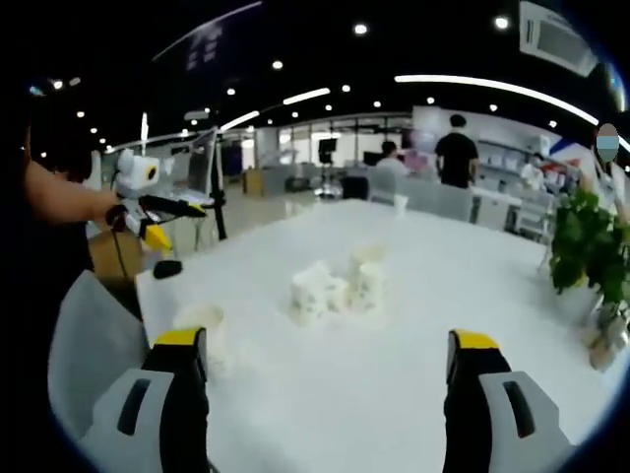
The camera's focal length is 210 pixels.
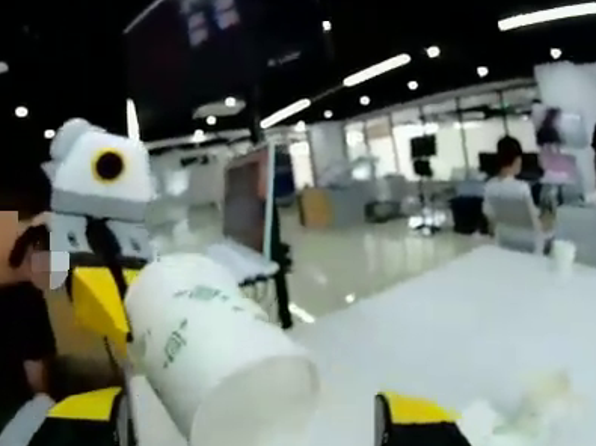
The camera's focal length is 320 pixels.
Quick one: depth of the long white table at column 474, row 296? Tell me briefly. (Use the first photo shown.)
It's about 39.8 cm away.

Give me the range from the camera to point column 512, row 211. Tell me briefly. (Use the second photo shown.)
Approximately 203.6 cm.

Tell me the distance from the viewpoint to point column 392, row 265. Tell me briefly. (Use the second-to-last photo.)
The camera is 55.9 cm from point column 392, row 265.

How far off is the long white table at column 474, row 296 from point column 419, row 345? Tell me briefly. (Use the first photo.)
~23.1 cm

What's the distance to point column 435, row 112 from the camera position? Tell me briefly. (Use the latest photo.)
624.7 cm or so.

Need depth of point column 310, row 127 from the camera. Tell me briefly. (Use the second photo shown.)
I'd say 699.0 cm.

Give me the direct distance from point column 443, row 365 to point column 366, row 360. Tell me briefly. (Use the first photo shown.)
They're about 12.8 cm apart.

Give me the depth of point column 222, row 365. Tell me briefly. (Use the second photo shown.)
Point column 222, row 365 sits about 9.4 cm away.

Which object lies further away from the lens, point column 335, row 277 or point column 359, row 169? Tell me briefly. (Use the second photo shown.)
Point column 359, row 169 is deeper.

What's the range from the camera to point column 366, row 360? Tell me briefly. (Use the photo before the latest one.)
Roughly 27.7 cm from the viewpoint.

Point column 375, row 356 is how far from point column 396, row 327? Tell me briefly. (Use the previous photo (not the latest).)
It's about 7.8 cm.

